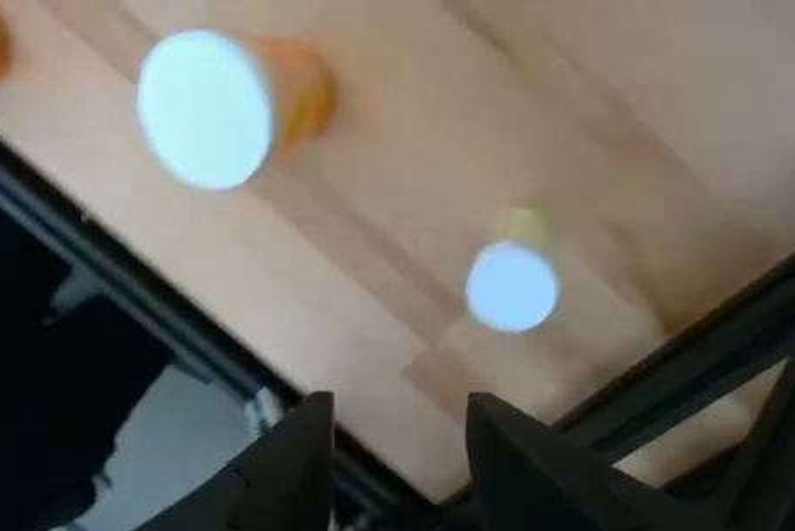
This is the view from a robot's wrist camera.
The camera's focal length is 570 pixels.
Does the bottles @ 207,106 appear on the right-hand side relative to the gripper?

No

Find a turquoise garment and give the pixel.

Not in the image

